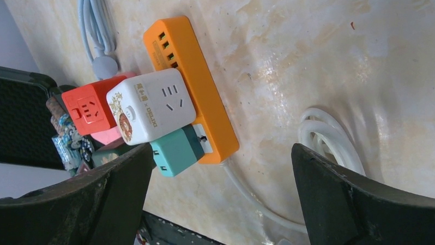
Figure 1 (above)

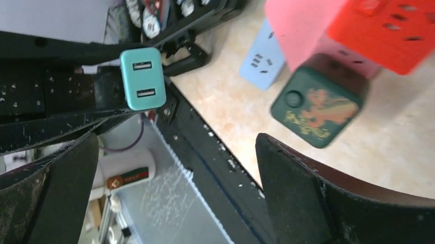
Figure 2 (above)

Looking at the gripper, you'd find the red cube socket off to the right in this shot.
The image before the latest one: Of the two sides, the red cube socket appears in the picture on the left.
